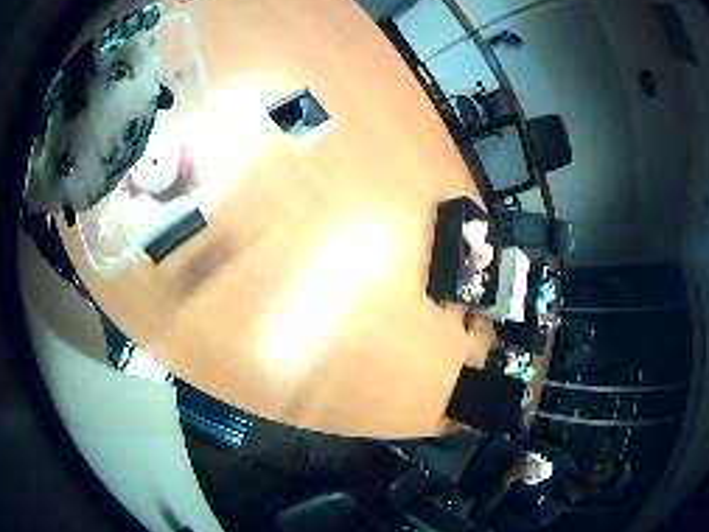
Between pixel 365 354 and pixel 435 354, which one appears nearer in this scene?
pixel 365 354

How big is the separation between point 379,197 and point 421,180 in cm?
24.5

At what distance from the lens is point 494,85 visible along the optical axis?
4.706ft

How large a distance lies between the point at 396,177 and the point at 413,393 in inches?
32.53

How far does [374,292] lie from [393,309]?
0.103 m

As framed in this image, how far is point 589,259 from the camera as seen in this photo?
82.45 inches

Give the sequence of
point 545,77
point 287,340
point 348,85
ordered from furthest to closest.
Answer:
point 545,77 > point 348,85 > point 287,340

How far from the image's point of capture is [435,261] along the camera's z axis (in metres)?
0.758

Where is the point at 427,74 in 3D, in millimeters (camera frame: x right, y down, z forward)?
(785, -2346, 1815)

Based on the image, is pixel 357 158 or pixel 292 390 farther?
pixel 357 158

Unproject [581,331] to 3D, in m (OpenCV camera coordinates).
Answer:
(4.871, 1.711, 2.852)

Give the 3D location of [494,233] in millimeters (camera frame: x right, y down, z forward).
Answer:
(696, -151, 892)

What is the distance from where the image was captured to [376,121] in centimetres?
64.1

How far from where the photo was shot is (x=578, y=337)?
9.360 ft

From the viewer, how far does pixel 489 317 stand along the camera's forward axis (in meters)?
0.918

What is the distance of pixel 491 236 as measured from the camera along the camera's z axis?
903 millimetres

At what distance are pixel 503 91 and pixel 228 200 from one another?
2735 mm

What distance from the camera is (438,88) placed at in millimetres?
1873

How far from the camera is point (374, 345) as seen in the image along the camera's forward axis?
0.647 meters

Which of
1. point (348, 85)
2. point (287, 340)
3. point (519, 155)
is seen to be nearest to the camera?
point (287, 340)

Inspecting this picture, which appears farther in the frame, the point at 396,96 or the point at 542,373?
the point at 542,373

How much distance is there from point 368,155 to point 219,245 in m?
0.502

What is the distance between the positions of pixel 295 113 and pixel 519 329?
140.9 cm
